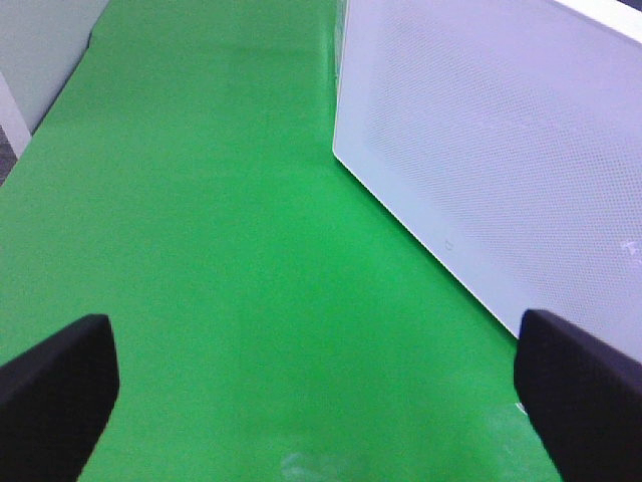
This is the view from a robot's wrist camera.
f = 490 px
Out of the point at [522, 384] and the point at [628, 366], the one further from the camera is the point at [522, 384].
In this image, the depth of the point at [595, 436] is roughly 9.2 cm.
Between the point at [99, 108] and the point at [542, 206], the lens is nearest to the point at [542, 206].
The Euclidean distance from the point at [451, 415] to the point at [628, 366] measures 28.7 cm.
